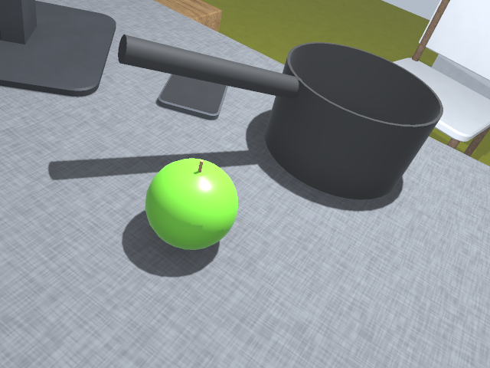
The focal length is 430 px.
Operator: the depth at the pot near (315, 123)?
Robot: 41.0 cm
Operator: how far is it the spot at (257, 106) to the pot near (315, 123)
Robot: 15.4 cm
Operator: The spot at (283, 52) or the spot at (374, 74): which one is nearer the camera?
Robot: The spot at (374, 74)
Operator: How much greater is the camera distance to the spot at (110, 32) than to the spot at (334, 176)?
Robot: 15.1 cm
Operator: I'd like the distance from the camera to the spot at (257, 83).
Robot: 38.8 cm
Operator: Tell me the distance from the viewpoint to the spot at (257, 106).
Robot: 54.9 cm
Operator: Based on this photo, what's the distance between the spot at (334, 176) and the spot at (110, 32)?
Robot: 36.7 cm
